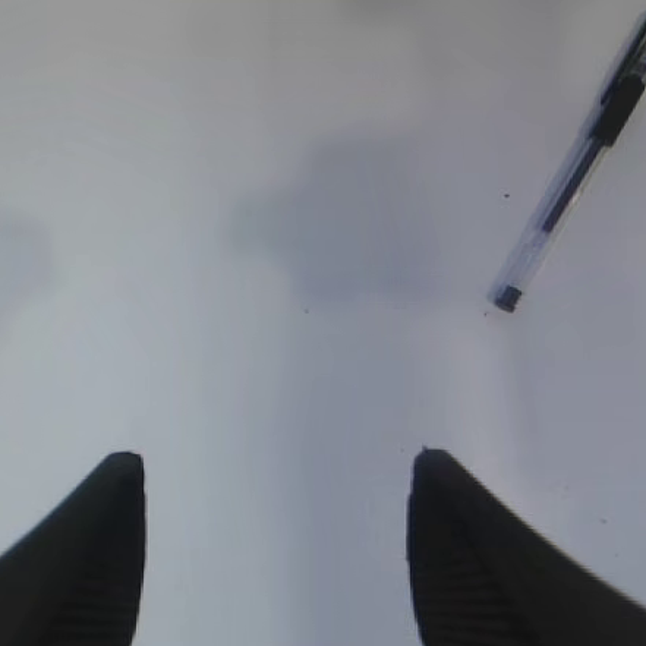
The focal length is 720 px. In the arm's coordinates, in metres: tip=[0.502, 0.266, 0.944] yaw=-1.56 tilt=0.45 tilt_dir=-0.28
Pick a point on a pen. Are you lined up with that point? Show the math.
Pen: at (630, 81)
Where the gripper would land: (212, 419)
Gap right in the picture: about 0.175 m
Gap up in the picture: about 0.141 m
Picture right, in the arm's axes = (cos(yaw), sin(yaw)) = (cos(-1.56), sin(-1.56)) = (0.011, -1.000)
Picture up, in the arm's axes = (-sin(yaw), cos(yaw)) = (1.000, 0.011)
Move = gap right * picture right + gap up * picture up = 0.175 * (0.011, -1.000) + 0.141 * (1.000, 0.011) = (0.143, -0.173) m
New position = tip + move = (0.502, 0.266) + (0.143, -0.173) = (0.645, 0.093) m
Length of the move = sqrt(0.143^2 + (-0.173)^2) = 0.224 m
Lined up (within 0.02 m)? 0.224 >= 0.02, so no
